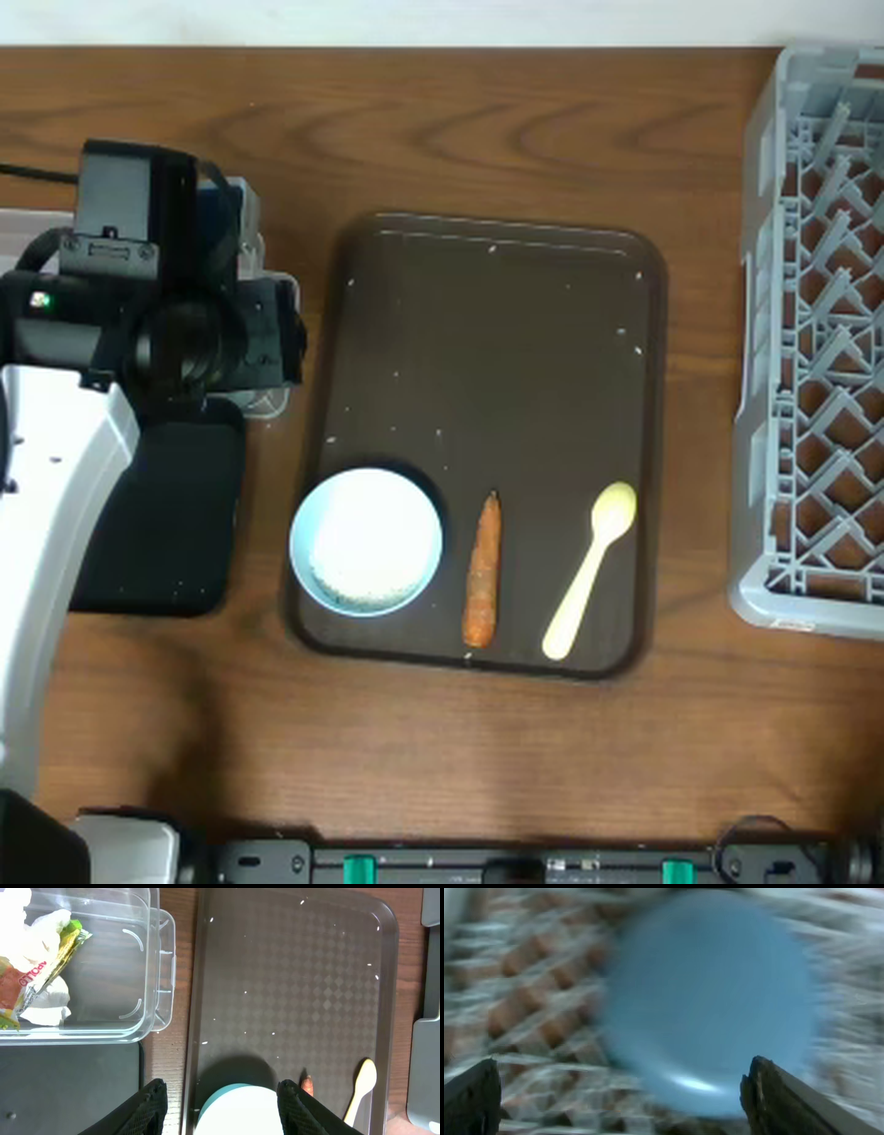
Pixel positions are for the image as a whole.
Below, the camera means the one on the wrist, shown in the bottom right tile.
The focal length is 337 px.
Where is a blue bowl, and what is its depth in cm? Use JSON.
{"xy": [710, 996], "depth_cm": 25.7}
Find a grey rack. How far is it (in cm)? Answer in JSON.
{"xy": [528, 986], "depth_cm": 31.9}
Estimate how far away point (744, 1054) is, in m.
0.252
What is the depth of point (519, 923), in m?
0.326
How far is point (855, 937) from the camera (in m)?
0.389
